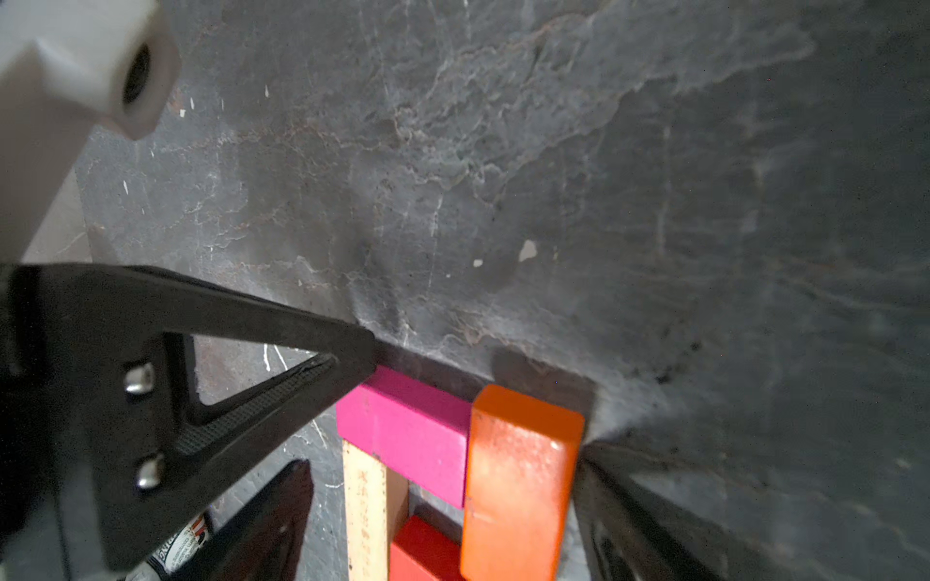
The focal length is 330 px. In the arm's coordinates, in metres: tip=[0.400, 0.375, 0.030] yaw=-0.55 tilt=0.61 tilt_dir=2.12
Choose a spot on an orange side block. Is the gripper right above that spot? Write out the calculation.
Orange side block: pixel (524, 440)
Going straight down, the gripper lands at: (459, 464)
Offset right in the picture ≈ 0.020 m
Offset up in the picture ≈ 0.016 m
Picture right, in the arm's axes = (cos(yaw), sin(yaw)) = (cos(-0.55), sin(-0.55)) = (0.853, -0.523)
Picture up, in the arm's axes = (-sin(yaw), cos(yaw)) = (0.523, 0.853)
Move = offset right × picture right + offset up × picture up = 0.020 × (0.853, -0.523) + 0.016 × (0.523, 0.853) = (0.025, 0.003) m
Target = tip + move = (0.400, 0.375) + (0.025, 0.003) = (0.425, 0.378) m
Distance to move = √(0.025² + 0.003²) = 0.025 m
Lined up (within 0.02 m)? 0.025 ≥ 0.02, so no
